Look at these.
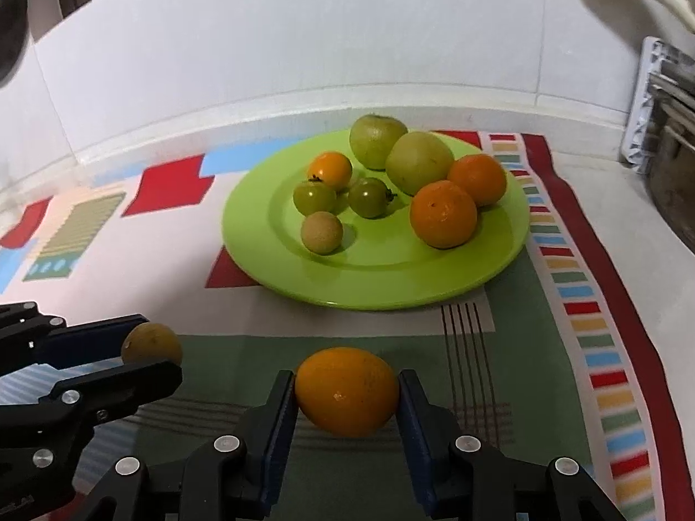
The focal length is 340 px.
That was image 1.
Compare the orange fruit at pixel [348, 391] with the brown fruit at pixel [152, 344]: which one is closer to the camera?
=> That's the orange fruit.
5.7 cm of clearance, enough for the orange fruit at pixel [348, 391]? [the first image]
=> Yes.
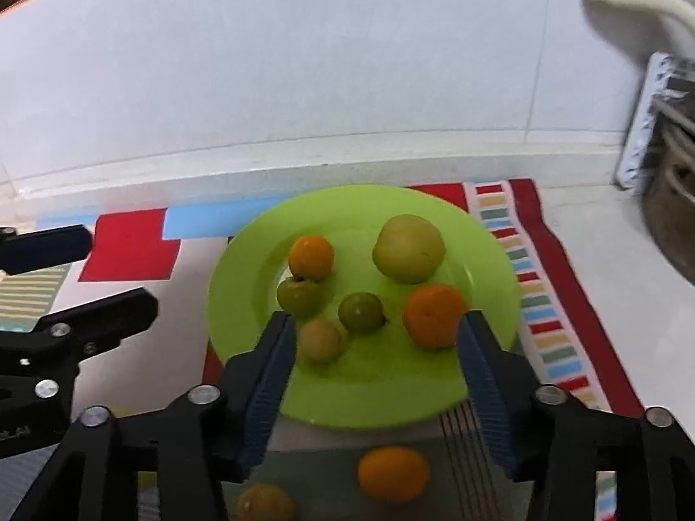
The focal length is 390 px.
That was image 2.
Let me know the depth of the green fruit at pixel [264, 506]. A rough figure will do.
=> About 14 cm from the camera.
